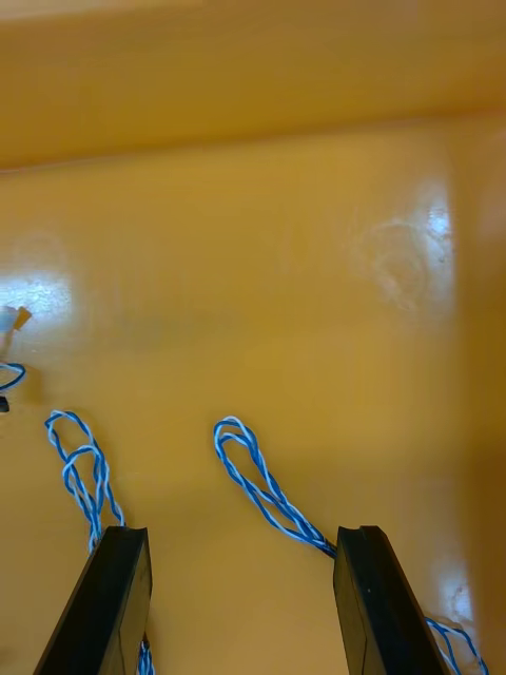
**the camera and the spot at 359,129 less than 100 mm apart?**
No

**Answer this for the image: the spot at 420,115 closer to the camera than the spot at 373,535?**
No

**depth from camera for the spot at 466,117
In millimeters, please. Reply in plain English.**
Seen from the camera, the spot at 466,117 lies at a depth of 145 mm.

